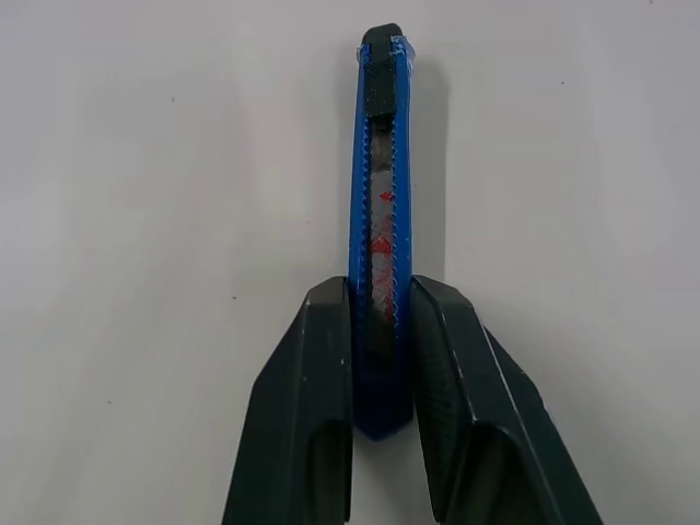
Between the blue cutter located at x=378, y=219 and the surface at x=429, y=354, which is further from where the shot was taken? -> The blue cutter located at x=378, y=219, I'd say.
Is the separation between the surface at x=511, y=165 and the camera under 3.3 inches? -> no
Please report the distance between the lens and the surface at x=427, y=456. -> Roughly 2.9 inches from the viewpoint.
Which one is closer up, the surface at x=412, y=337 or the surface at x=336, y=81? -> The surface at x=412, y=337.
